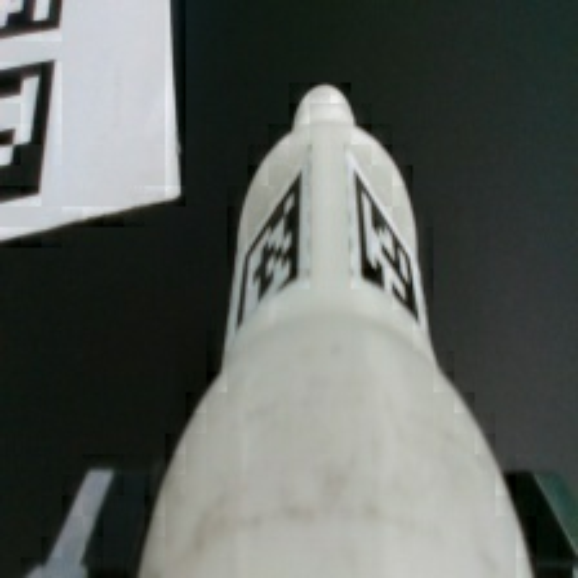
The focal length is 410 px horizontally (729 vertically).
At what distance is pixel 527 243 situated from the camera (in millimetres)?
146

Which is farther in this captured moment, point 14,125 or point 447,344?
point 14,125

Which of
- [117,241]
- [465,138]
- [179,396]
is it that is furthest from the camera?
[465,138]

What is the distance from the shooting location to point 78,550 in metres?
0.07

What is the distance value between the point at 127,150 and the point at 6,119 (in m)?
0.05

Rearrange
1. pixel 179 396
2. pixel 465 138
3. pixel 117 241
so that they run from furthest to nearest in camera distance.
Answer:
pixel 465 138, pixel 117 241, pixel 179 396

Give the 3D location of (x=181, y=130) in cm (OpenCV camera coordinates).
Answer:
(-4.4, -3.4, 16.2)

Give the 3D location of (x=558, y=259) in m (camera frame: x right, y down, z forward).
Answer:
(0.093, -0.005, 0.144)

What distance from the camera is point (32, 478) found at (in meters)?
0.11

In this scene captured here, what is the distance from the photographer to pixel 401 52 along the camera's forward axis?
0.18 metres

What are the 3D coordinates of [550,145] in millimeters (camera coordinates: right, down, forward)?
(104, -32, 165)

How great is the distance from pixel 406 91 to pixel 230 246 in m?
0.09

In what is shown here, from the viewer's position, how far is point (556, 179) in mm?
158

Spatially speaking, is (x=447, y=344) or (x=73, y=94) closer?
(x=447, y=344)

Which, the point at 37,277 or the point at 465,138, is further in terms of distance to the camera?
the point at 465,138

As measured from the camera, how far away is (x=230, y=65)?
0.18m

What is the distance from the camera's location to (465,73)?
0.18 metres

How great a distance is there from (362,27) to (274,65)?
0.04 metres

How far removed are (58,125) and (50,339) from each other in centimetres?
5.9

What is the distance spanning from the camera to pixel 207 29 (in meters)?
0.19

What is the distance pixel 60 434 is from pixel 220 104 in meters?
0.09

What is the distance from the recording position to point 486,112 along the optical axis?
0.17 m

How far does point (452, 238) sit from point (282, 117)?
7.1 centimetres
